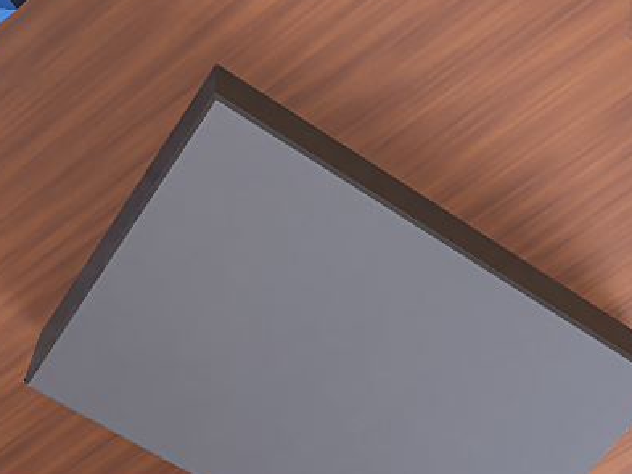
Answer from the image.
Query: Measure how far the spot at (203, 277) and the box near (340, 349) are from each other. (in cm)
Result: 2.8
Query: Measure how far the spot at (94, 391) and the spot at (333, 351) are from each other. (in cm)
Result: 4.4
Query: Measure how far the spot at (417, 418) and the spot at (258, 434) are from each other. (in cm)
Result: 2.9
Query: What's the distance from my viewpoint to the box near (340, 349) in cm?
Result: 19.4
